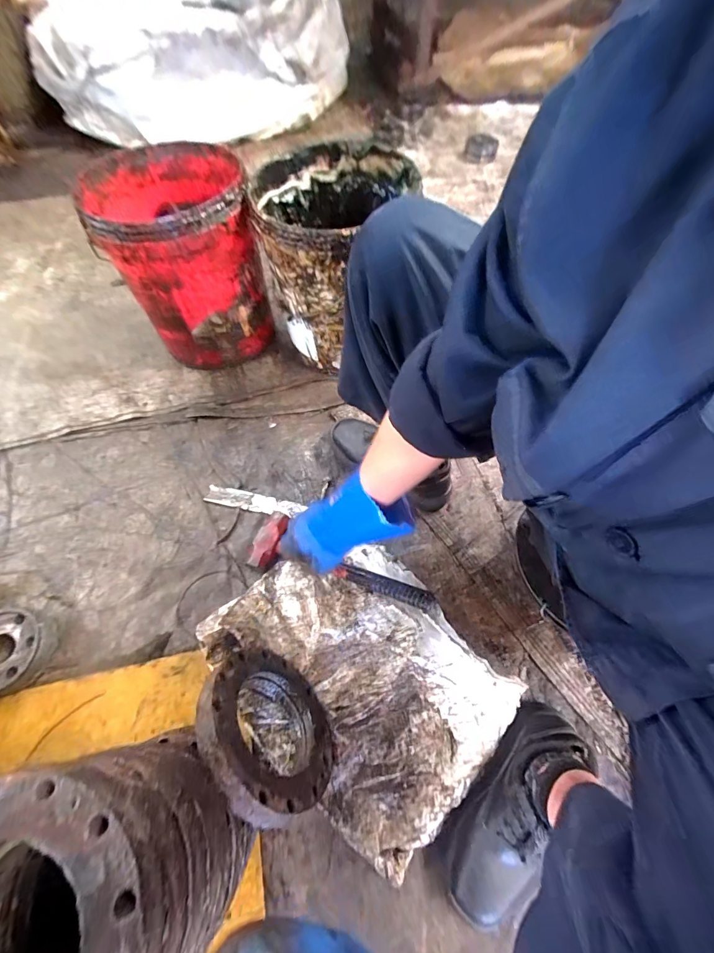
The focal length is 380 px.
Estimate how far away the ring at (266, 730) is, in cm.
50.6
